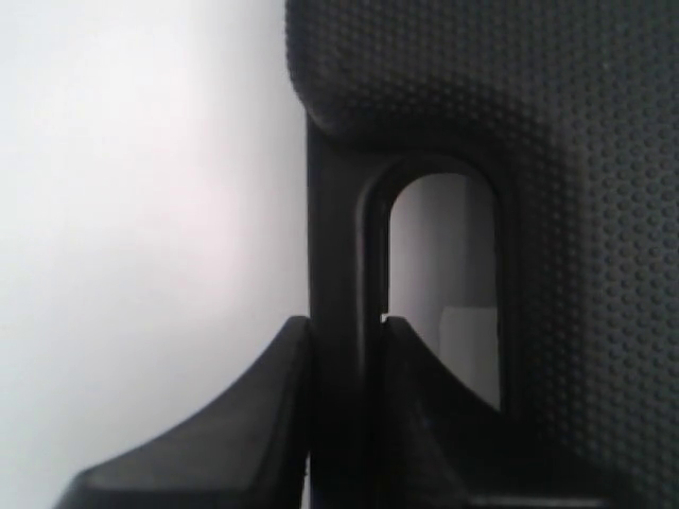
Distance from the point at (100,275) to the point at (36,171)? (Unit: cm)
4.8 centimeters.
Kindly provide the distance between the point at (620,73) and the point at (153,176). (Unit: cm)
13.8 centimeters.
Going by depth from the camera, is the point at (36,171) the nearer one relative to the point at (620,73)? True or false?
False.
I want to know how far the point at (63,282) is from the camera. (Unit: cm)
18.1 centimeters.
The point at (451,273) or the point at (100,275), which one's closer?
The point at (451,273).
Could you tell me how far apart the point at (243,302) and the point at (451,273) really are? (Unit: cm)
6.3 centimeters.
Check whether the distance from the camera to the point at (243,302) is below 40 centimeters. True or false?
True.
